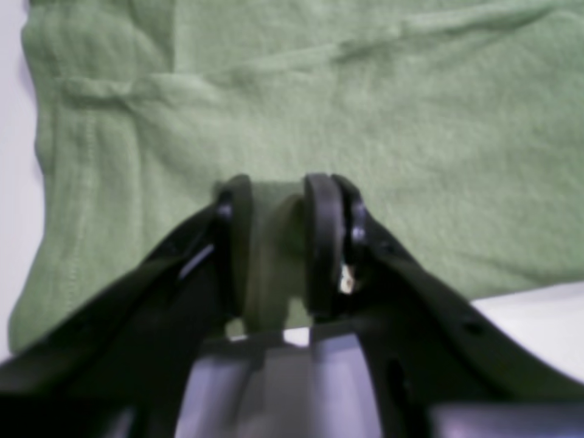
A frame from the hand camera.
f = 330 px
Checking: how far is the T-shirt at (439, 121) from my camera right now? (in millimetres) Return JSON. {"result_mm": 137}
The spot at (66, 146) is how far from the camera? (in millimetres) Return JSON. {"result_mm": 147}
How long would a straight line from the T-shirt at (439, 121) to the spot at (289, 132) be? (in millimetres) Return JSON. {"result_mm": 62}
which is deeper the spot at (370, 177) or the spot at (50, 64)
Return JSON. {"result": "spot at (50, 64)"}
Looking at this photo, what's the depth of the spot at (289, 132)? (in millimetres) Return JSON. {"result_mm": 143}
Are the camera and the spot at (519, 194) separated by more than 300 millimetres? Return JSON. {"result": false}
